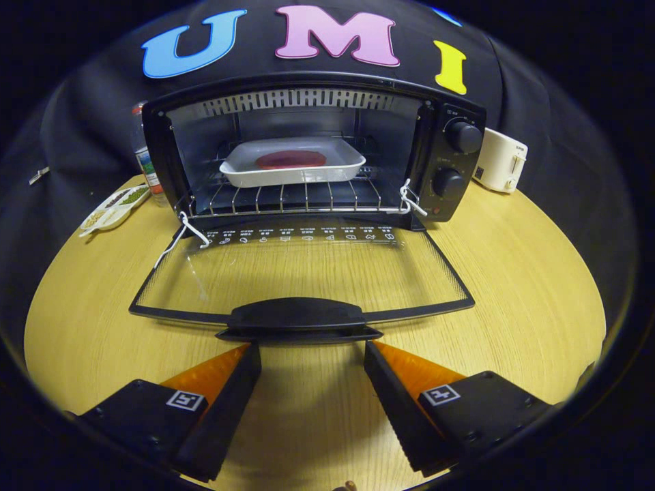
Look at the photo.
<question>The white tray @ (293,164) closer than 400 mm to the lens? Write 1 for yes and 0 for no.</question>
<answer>1</answer>
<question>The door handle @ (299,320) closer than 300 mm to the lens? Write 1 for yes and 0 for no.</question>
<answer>1</answer>
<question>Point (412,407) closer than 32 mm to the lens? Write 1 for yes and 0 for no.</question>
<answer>0</answer>
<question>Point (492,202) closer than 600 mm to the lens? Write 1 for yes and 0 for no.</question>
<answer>1</answer>
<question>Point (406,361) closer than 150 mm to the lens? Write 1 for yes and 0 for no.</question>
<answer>1</answer>
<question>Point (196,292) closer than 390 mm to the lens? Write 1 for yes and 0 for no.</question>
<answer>1</answer>
